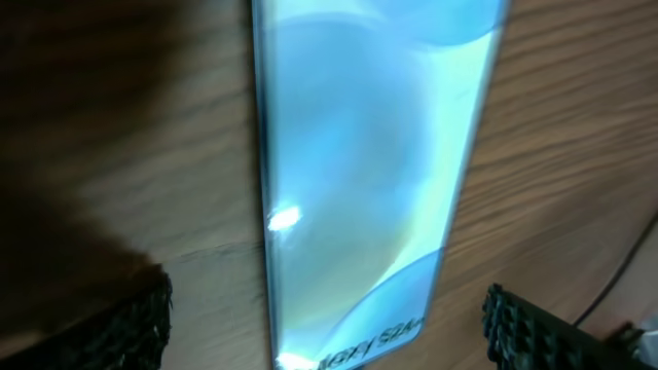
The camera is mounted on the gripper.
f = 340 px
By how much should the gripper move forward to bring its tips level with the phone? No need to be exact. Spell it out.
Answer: Two centimetres
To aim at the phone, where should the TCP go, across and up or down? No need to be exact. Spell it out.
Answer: Right one centimetre; up six centimetres
